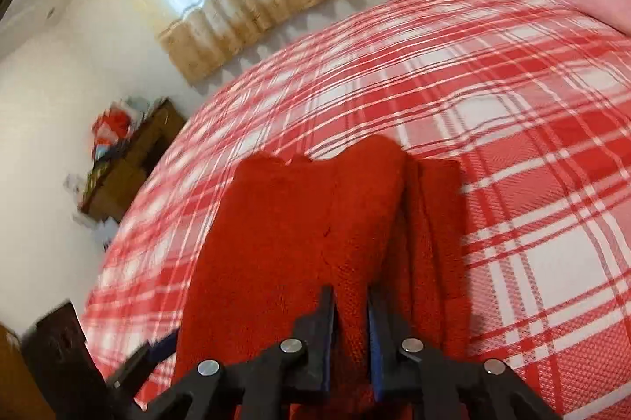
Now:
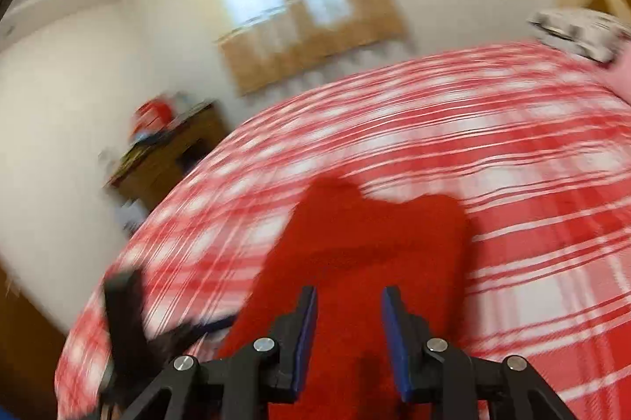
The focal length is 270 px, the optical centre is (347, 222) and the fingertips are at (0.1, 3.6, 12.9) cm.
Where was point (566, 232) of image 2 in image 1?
[579, 168]
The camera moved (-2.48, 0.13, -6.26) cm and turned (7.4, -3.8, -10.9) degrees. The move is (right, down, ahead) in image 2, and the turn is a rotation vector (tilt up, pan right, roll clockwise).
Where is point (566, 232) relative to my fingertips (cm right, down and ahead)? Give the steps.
In image 1: (579, 168)
Lens distortion: too large to triangulate
Estimated depth ~ 19.4 cm
Right of the camera ~ 20.8 cm
Down from the camera ~ 0.9 cm
From the fingertips = (right, down, depth) - fingertips = (20.8, 0.9, 19.4) - (0.1, 3.6, 12.9) = (20.7, -2.7, 6.5) cm
Is that point where the fingertips would close? no
